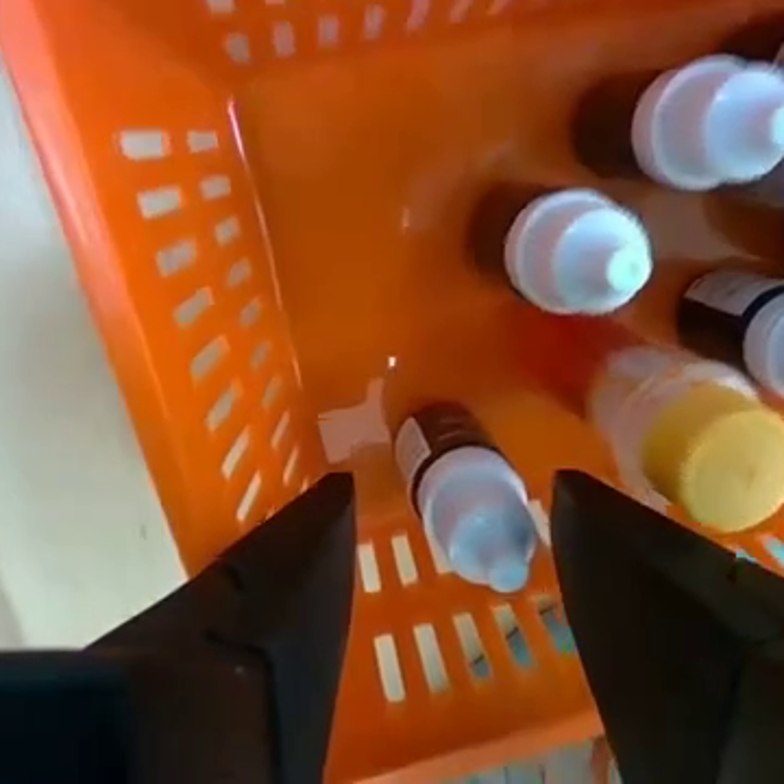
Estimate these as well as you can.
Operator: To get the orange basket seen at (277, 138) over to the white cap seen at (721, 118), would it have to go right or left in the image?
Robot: right
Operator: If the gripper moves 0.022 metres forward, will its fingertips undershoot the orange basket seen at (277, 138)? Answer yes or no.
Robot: Yes.
